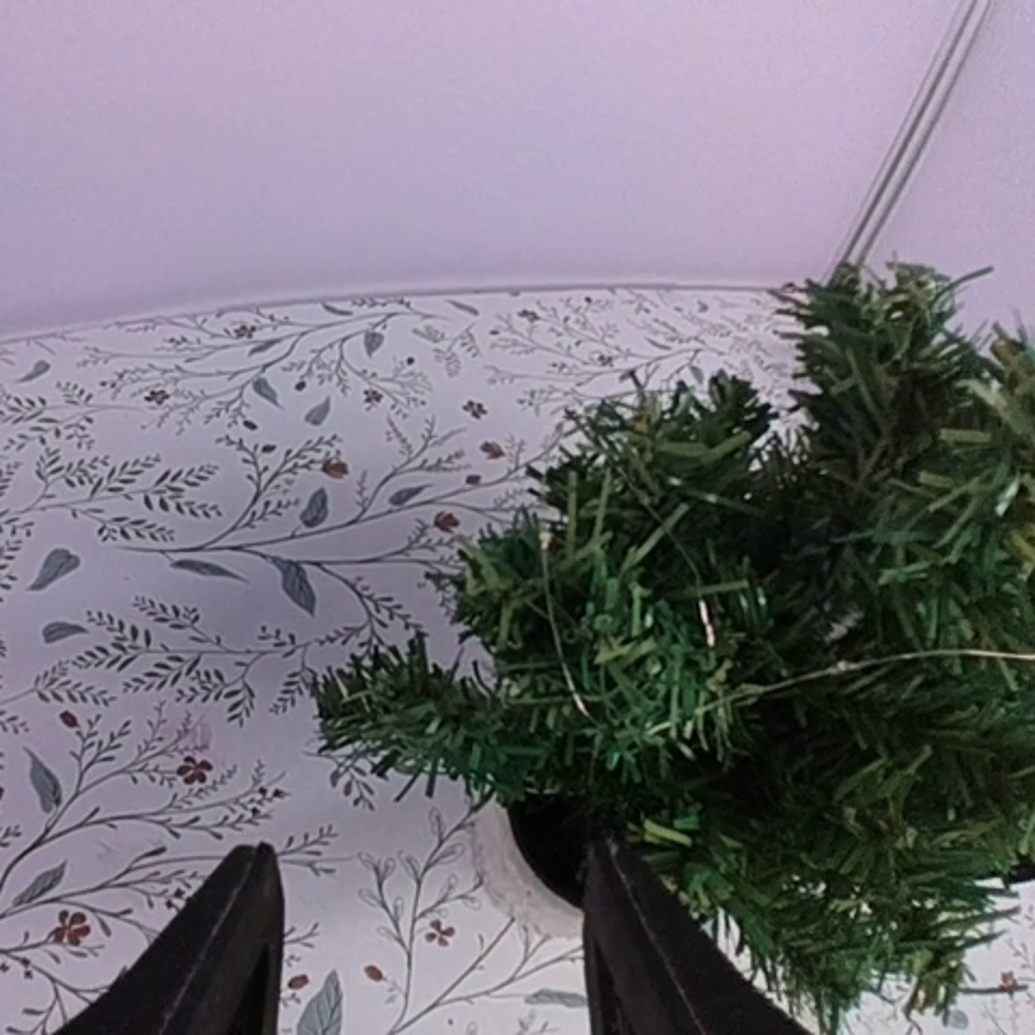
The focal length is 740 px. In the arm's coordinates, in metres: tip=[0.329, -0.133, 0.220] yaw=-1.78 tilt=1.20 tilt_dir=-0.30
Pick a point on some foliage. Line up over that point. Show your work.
Foliage: at (805, 645)
Going straight down, the gripper lands at: (317, 995)
Offset right in the image ≈ 0.086 m
Offset up in the image ≈ 0.052 m
Image right, in the arm's axes = (cos(yaw), sin(yaw)) = (cos(-1.78), sin(-1.78)) = (-0.208, -0.978)
Image up, in the arm's axes = (-sin(yaw), cos(yaw)) = (0.978, -0.208)
Move = offset right × image right + offset up × image up = 0.086 × (-0.208, -0.978) + 0.052 × (0.978, -0.208) = (0.033, -0.095) m
Goal = tip + move = (0.329, -0.133) + (0.033, -0.095) = (0.362, -0.228) m
Length of the move = √(0.033² + (-0.095)²) = 0.101 m
Lined up before the move (within 0.02 m)? 0.101 ≥ 0.02, so no
